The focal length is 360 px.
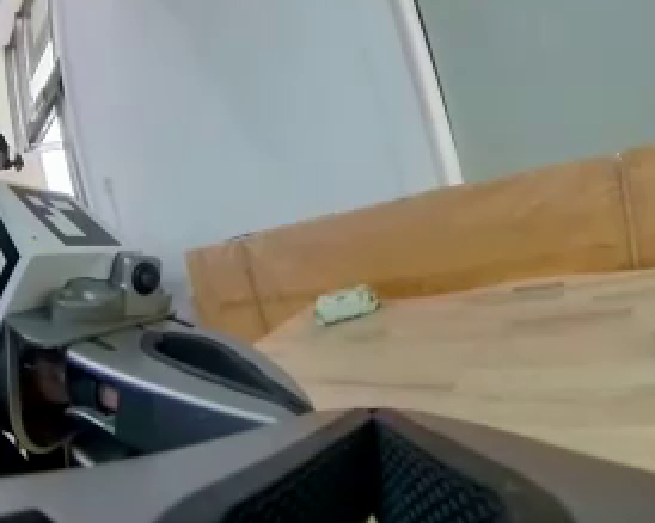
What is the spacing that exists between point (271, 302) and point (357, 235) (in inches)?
16.47

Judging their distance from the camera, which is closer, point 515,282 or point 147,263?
point 147,263

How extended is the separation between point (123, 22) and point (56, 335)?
1.886 m

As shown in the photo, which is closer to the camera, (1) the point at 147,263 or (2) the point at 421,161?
(1) the point at 147,263

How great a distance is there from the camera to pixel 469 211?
80.4 cm

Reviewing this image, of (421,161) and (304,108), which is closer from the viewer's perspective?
(421,161)

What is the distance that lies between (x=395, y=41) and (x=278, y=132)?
0.460 m

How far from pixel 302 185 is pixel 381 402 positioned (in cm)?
75.4

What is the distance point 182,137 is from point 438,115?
0.993 meters

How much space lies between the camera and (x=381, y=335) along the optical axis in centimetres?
74.9

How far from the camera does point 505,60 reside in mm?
795

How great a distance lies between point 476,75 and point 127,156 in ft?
5.171

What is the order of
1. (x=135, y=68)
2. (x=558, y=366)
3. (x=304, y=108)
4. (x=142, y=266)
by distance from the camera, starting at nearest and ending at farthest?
(x=142, y=266)
(x=558, y=366)
(x=304, y=108)
(x=135, y=68)

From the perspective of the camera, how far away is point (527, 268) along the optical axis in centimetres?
76.6

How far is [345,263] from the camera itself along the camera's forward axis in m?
1.032

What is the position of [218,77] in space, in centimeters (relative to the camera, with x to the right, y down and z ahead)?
(-39.5, -63.7, 116.5)

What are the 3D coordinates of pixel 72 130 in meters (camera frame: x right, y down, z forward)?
(-1.573, -0.764, 1.923)

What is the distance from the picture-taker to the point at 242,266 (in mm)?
1269

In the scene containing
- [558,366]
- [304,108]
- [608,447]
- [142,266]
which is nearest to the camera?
[142,266]

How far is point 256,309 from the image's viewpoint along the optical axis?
1.271m

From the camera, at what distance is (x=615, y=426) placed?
0.304m

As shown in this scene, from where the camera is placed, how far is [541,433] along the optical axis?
345 mm

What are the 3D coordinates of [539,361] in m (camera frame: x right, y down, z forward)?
(0.309, 0.155, 0.473)
